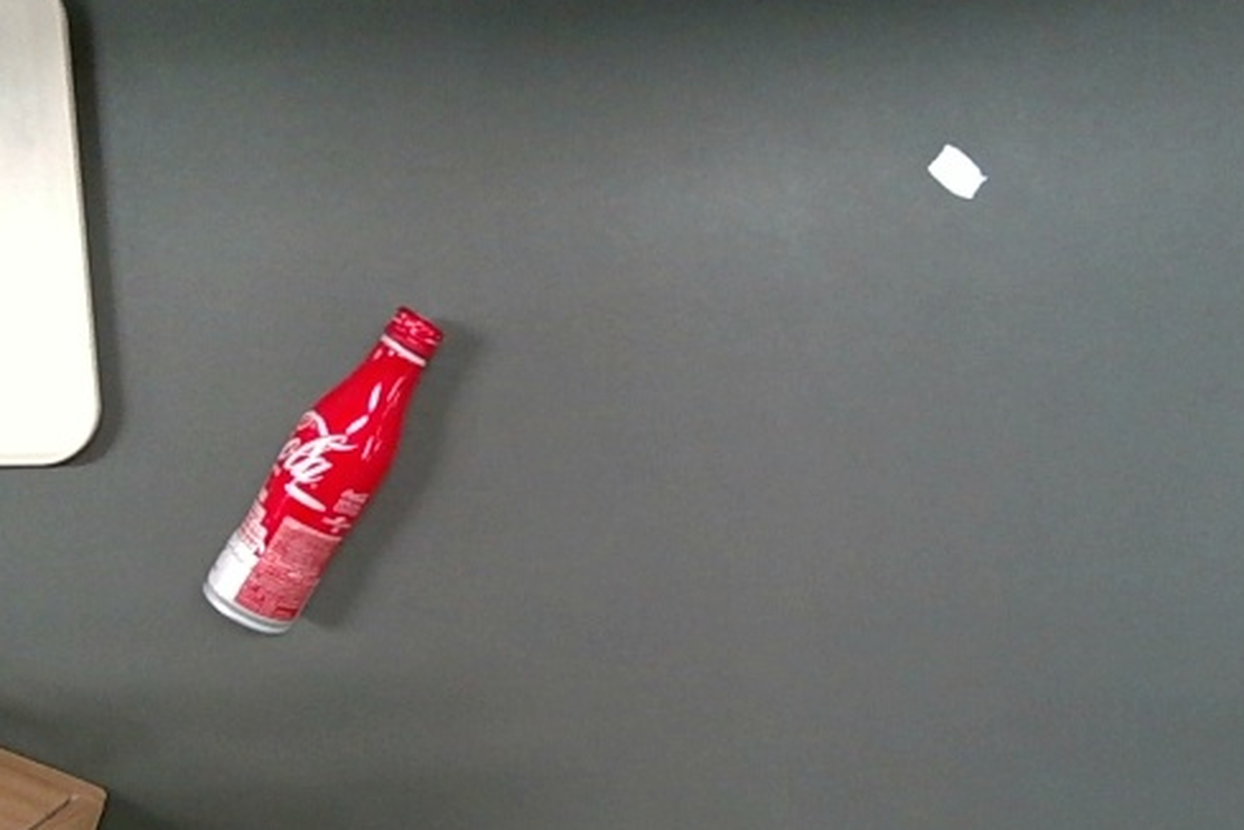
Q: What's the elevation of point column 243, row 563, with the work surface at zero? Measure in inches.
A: 2
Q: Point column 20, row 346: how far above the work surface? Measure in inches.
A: 0
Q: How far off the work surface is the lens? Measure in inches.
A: 22
